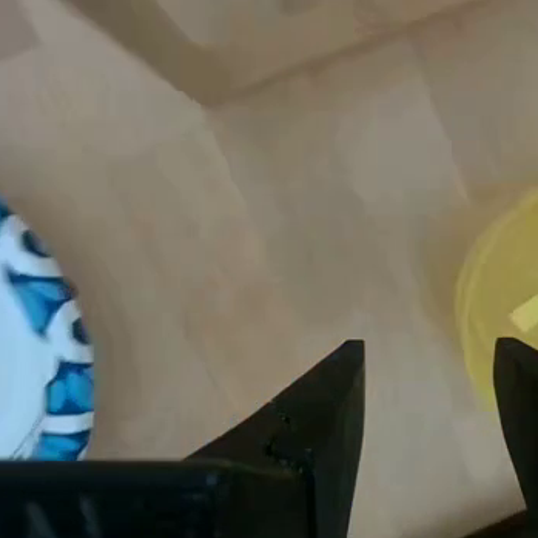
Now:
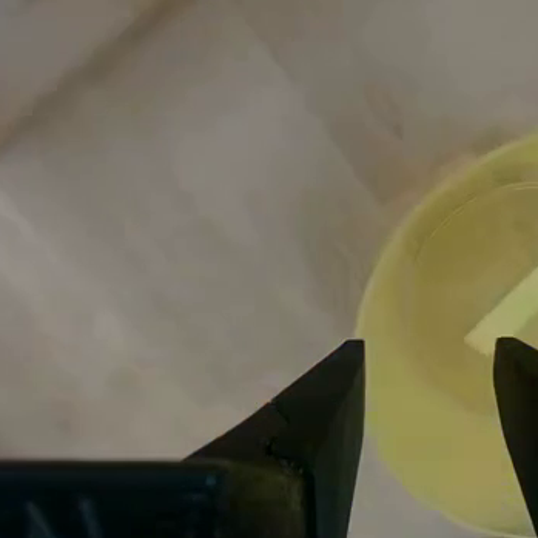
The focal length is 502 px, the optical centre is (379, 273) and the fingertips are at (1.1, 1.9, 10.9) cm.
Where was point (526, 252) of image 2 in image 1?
out of view
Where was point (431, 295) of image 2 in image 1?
[493, 279]
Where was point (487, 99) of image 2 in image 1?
out of view
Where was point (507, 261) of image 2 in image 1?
out of view
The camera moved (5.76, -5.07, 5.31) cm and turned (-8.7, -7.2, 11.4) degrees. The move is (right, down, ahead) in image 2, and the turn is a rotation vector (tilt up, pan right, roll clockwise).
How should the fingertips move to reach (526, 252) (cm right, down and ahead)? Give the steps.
In image 1: out of view, so can't triangulate
Depth ≈ 15.8 cm
Right of the camera = (x − centre x) × depth ÷ focal length = (526 − 379) × 15.8 ÷ 502 = 4.6 cm
Down from the camera = (y − centre y) × depth ÷ focal length = (252 − 273) × 15.8 ÷ 502 = -0.7 cm
From the fingertips = (right, down, depth) − fingertips = (4.6, -0.7, 15.8) − (1.1, 1.9, 10.9) = (3.5, -2.6, 4.9) cm
Would closing now pinch that exact spot? no
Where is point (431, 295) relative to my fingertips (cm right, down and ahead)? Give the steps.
In image 1: (493, 279)
Lens distortion: small
Without the rotation = (493, 279) rotated by (8.7, 7.2, -11.4) degrees = (554, 171)
Shift in y = 171 − 295 = -124 px
Pixels from centre = 171 − 273 = -102 px
Depth = (focal length × move down − pixels from centre × move ahead) ÷ shift = (502 × (-5.07) − (-102) × 5.31) ÷ (-124) = (-2545.14 − (-541.62)) ÷ (-124) = -2003.52 ÷ (-124) = 16.2 cm
Right of the camera = (x − centre x) × depth ÷ focal length = (431 − 379) × 16.2 ÷ 502 = 1.7 cm
Down from the camera = (y − centre y) × depth ÷ focal length = (295 − 273) × 16.2 ÷ 502 = 0.7 cm
From the fingertips = (right, down, depth) − fingertips = (1.7, 0.7, 16.2) − (1.1, 1.9, 10.9) = (0.6, -1.2, 5.3) cm
Would closing now pinch that exact spot? no
